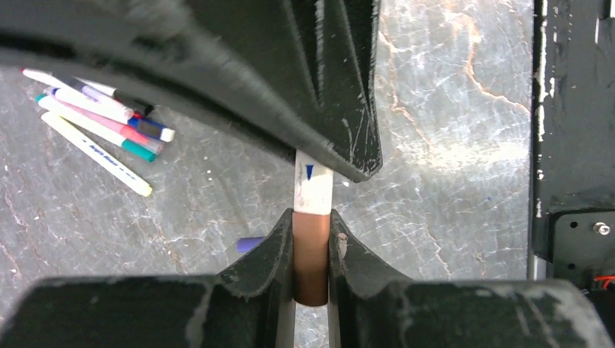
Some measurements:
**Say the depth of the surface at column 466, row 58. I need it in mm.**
The z-distance from the camera to the surface at column 466, row 58 is 262 mm.

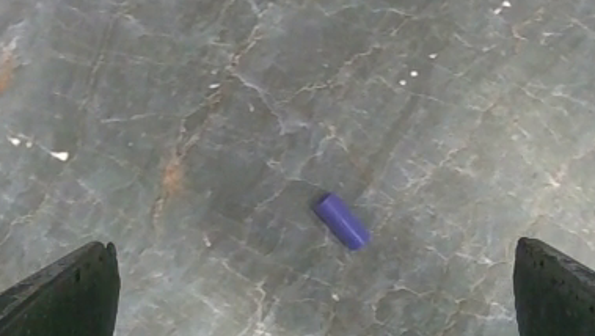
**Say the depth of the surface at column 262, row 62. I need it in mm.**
The z-distance from the camera to the surface at column 262, row 62 is 349 mm.

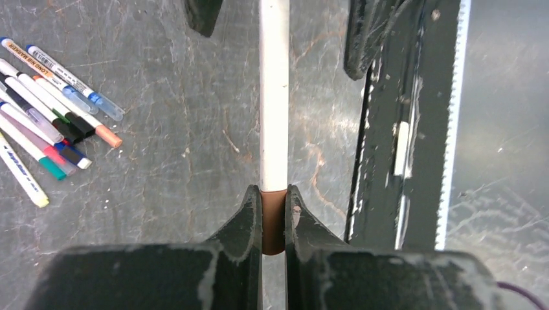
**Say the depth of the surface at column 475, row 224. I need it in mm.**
The z-distance from the camera to the surface at column 475, row 224 is 366 mm.

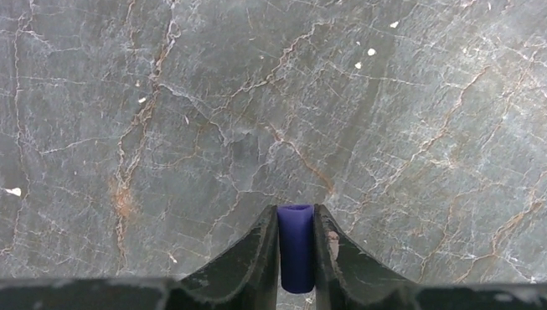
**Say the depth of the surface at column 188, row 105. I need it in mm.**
The z-distance from the camera to the surface at column 188, row 105 is 165 mm.

